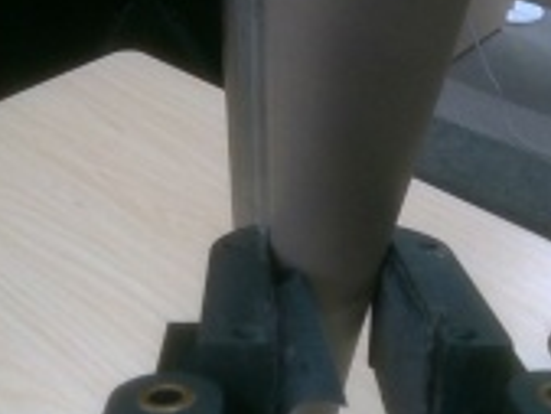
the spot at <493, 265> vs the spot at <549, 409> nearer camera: the spot at <549, 409>
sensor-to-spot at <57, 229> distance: 52.0 cm
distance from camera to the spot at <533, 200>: 182.8 cm
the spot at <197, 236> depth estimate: 52.1 cm
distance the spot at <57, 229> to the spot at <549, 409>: 48.9 cm
